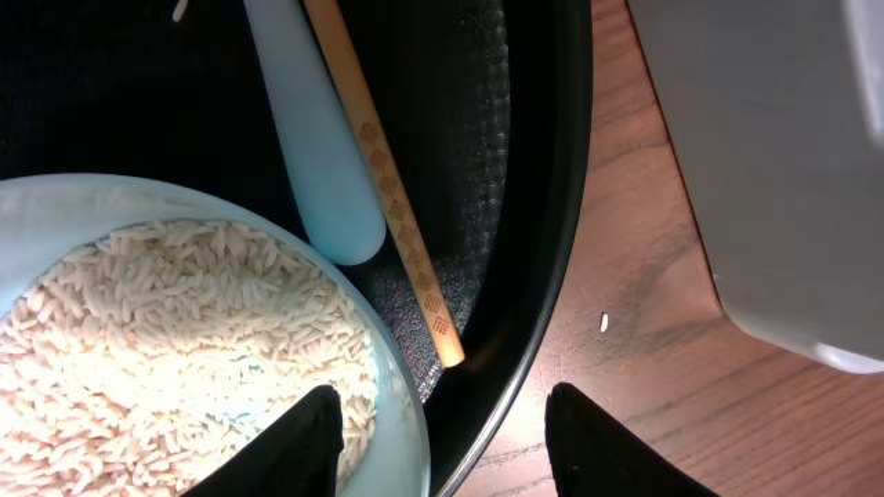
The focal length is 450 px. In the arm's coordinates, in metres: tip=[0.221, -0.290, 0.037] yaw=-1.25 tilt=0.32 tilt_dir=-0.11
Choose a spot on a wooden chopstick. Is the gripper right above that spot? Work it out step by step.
Wooden chopstick: at (444, 329)
Spot straight below the gripper: (424, 338)
Error right in the picture ≈ 0.006 m
Error up in the picture ≈ 0.004 m
Picture right, in the arm's axes = (cos(yaw), sin(yaw)) = (cos(-1.25), sin(-1.25)) = (0.315, -0.949)
Picture up, in the arm's axes = (-sin(yaw), cos(yaw)) = (0.949, 0.315)
Move = error right × picture right + error up × picture up = 0.006 × (0.315, -0.949) + 0.004 × (0.949, 0.315) = (0.006, -0.004) m
Target = tip + move = (0.221, -0.290) + (0.006, -0.004) = (0.227, -0.294) m
Distance to move = √(0.006² + (-0.004)²) = 0.007 m
Lined up (within 0.02 m)? 0.007 < 0.02, so yes
